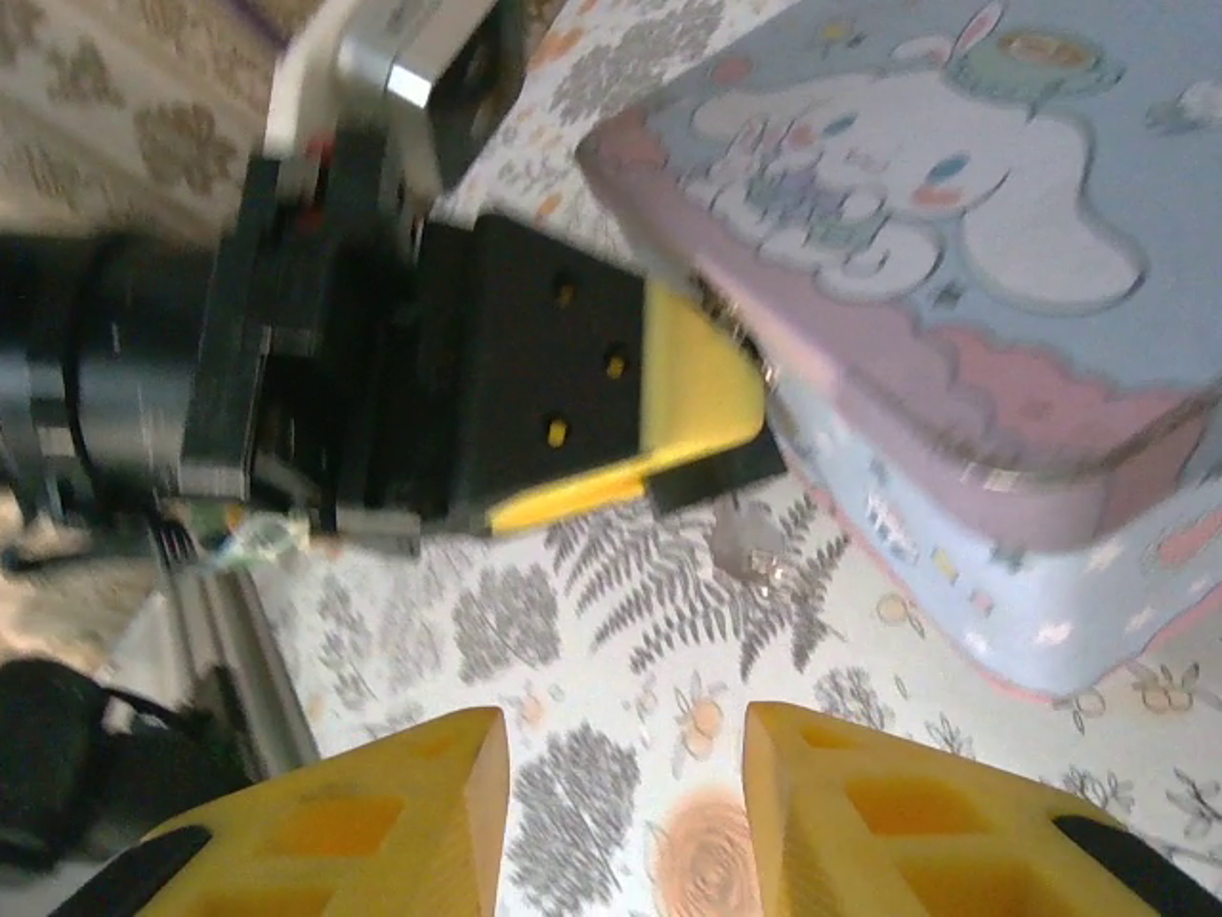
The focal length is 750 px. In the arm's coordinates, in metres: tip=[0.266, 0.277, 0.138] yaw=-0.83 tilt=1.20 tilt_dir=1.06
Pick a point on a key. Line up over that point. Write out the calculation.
Key: at (751, 554)
Spot straight below the gripper: (965, 863)
Offset right in the image ~ -0.043 m
Offset up in the image ~ 0.097 m
Image right, in the arm's axes = (cos(yaw), sin(yaw)) = (cos(-0.83), sin(-0.83)) = (0.675, -0.738)
Image up, in the arm's axes = (-sin(yaw), cos(yaw)) = (0.738, 0.675)
Move = offset right * image right + offset up * image up = -0.043 * (0.675, -0.738) + 0.097 * (0.738, 0.675) = (0.043, 0.097) m
Target = tip + move = (0.266, 0.277) + (0.043, 0.097) = (0.309, 0.374) m
Distance to move = sqrt(0.043**2 + 0.097**2) = 0.106 m
Lined up before moving (within 0.02 m)? 0.106 >= 0.02, so no
